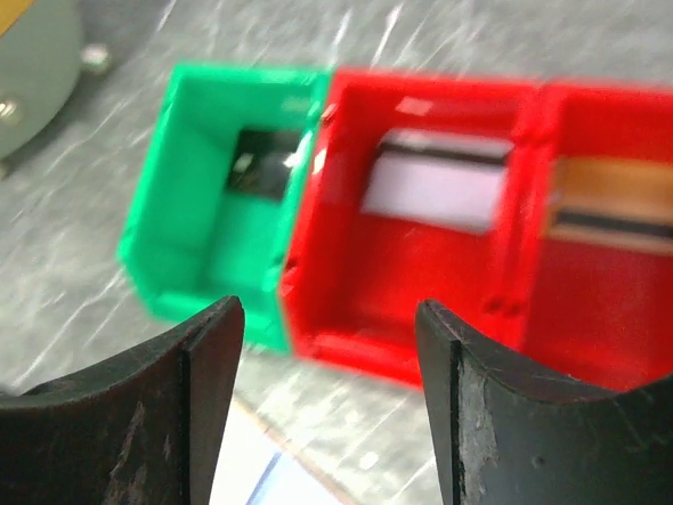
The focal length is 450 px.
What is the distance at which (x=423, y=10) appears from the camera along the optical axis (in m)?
0.352

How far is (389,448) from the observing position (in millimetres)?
297

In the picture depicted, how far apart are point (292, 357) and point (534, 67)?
0.896ft

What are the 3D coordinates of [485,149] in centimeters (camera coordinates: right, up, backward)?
(10.0, 6.9, -29.8)

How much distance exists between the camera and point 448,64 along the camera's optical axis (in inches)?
13.27

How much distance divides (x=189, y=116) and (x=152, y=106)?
119 mm

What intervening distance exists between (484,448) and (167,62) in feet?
1.463

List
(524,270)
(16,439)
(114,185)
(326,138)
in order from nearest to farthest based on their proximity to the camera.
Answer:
(16,439)
(524,270)
(326,138)
(114,185)

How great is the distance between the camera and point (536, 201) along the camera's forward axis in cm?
22.3

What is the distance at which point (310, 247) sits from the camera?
0.264m

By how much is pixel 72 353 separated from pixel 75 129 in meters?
0.217

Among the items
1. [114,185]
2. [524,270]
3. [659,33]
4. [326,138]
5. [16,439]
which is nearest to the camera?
[16,439]

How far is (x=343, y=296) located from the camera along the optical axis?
316 mm

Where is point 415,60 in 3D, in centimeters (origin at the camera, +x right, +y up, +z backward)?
(6.2, 14.9, -34.6)

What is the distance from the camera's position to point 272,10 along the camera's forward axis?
397 millimetres

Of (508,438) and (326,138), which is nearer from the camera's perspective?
(508,438)

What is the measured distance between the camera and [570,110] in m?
0.236

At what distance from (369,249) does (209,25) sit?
0.883 feet

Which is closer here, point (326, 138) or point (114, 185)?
point (326, 138)

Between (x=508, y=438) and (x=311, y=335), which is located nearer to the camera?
(x=508, y=438)

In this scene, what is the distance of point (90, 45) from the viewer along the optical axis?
0.458m

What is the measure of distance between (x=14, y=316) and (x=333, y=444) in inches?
12.82

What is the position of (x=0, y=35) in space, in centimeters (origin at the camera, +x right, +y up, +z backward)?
(-26.0, 16.8, -35.0)
